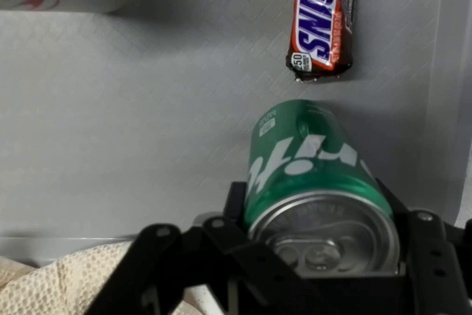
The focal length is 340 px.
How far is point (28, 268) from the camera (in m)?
0.273
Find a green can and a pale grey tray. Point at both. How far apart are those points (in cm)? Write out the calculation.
Green can: pixel (320, 215), depth ≈ 12.4 cm
Pale grey tray: pixel (106, 106), depth ≈ 23.2 cm
Offset in the image plane ≈ 13.5 cm
Depth offset = 23.2 − 12.4 = 10.8 cm
Distance = √(offset in the image plane² + depth offset²) = √(13.5² + 10.8²) = 17.3 cm
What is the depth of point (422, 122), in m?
0.207
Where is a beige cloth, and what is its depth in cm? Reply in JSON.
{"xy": [5, 297], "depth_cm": 23.2}
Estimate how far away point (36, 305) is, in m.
0.235
